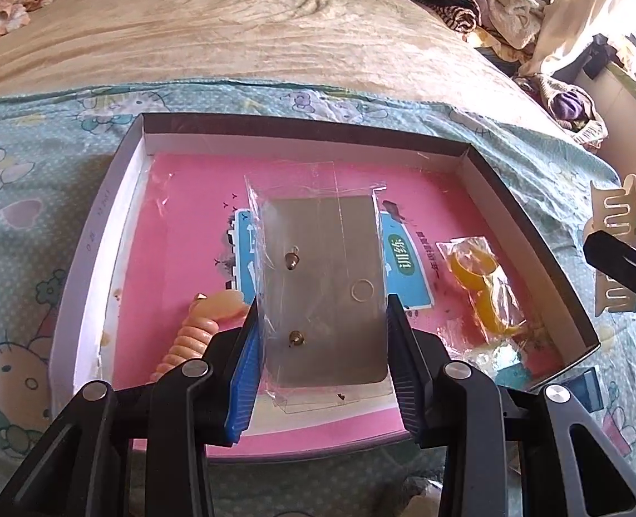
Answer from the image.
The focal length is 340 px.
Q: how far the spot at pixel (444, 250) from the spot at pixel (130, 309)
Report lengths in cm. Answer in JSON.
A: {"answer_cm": 20.5}
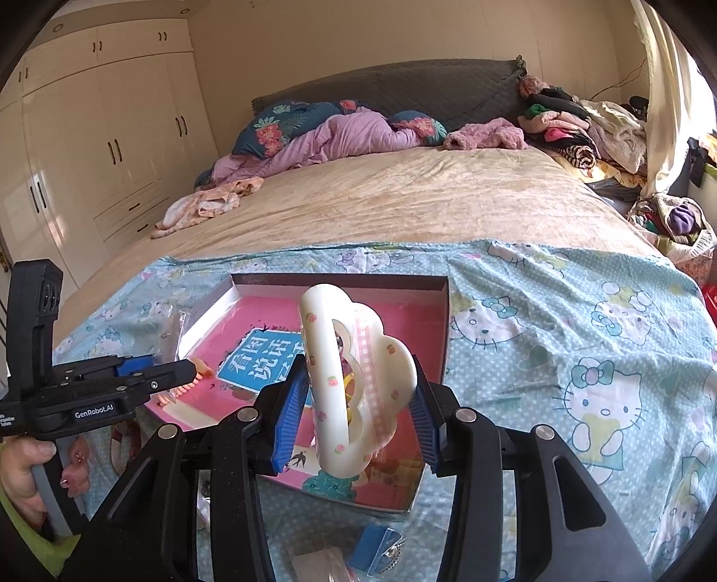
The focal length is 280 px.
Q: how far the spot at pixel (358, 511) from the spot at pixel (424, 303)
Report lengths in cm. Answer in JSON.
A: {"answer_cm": 21.5}
